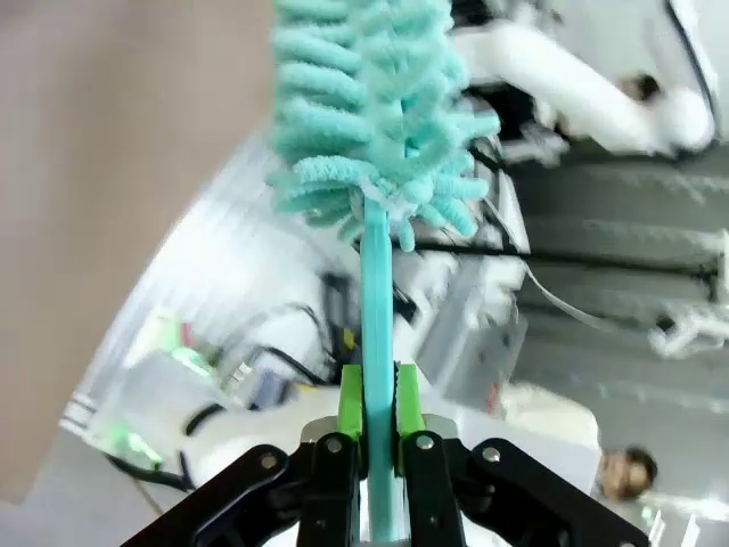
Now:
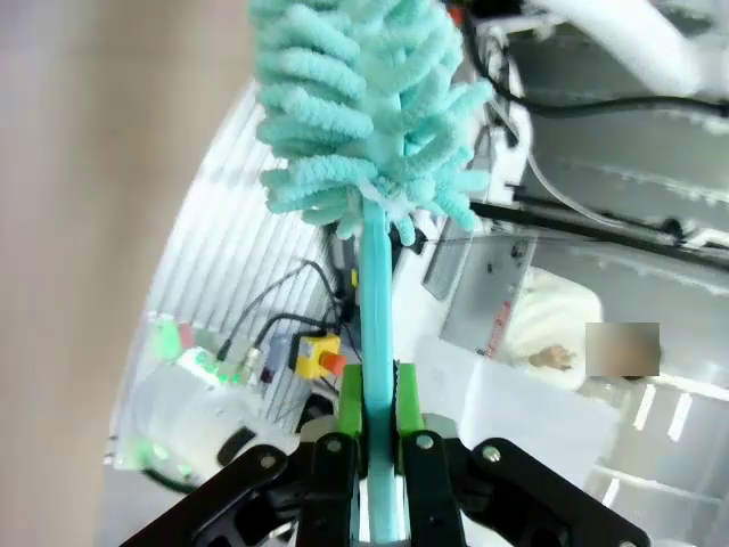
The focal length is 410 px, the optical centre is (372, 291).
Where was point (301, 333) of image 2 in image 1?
[292, 377]
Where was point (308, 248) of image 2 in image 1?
[305, 296]
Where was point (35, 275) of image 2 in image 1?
[82, 194]
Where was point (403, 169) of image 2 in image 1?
moved
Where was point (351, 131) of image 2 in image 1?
moved
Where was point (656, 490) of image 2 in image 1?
out of view
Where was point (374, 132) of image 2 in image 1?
moved
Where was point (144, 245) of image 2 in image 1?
[170, 211]
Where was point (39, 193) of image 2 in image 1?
[105, 137]
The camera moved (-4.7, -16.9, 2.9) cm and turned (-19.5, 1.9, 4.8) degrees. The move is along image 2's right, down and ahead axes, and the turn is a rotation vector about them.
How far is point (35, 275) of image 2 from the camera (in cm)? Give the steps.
Same point in image 1: (82, 194)
Lens distortion: too large to triangulate
Depth by eye ≈ 25.7 cm
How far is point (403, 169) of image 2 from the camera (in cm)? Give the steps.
Same point in image 1: it moved, so can't triangulate
Depth by eye ≈ 11.3 cm
